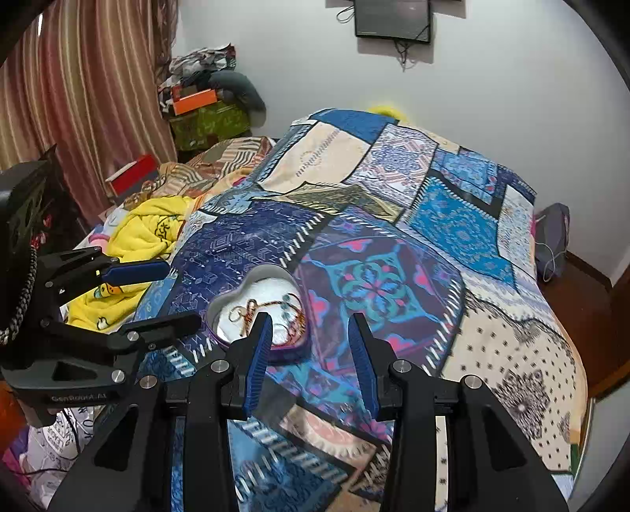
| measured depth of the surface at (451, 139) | 1.061 metres |
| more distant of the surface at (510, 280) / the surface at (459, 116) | the surface at (459, 116) |
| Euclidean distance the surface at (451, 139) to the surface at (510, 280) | 1.096 metres |
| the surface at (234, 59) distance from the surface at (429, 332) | 1.983 metres |
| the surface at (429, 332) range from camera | 0.224 metres |
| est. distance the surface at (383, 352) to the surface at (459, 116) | 1.418 metres |
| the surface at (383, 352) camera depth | 0.085 metres |
